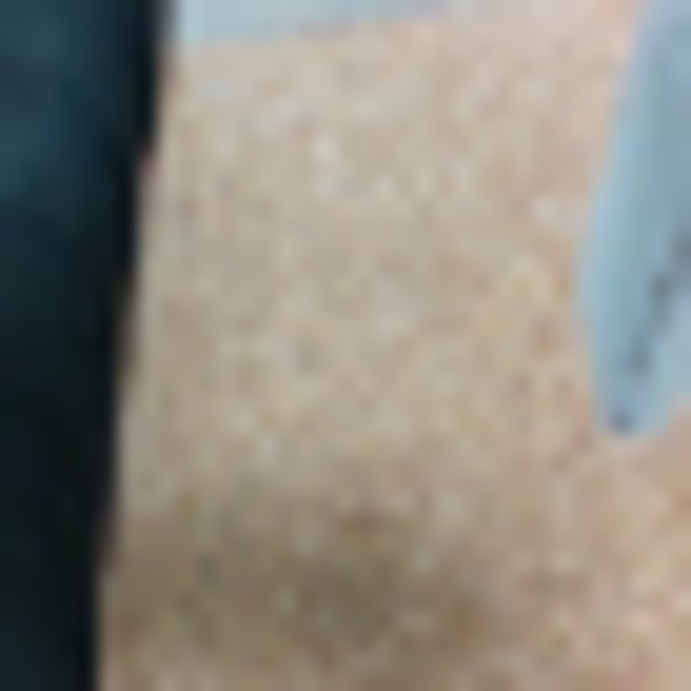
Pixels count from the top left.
1. In this picture, how far from the camera is the spot at [9, 167]? Answer in centimetres. Reply in plain English.
Approximately 19.6 cm.
2. In this picture, how far from the camera is the spot at [49, 483]? Answer in centimetres. Reply in plain English.
Approximately 17.5 cm.
3. In this picture, how far from the camera is the spot at [246, 128]? Answer in centimetres. Reply in plain English.
Approximately 44.1 cm.
4. In this picture, how far from the camera is the spot at [444, 621]? Answer in centimetres. Reply in plain English.
Approximately 34.5 cm.
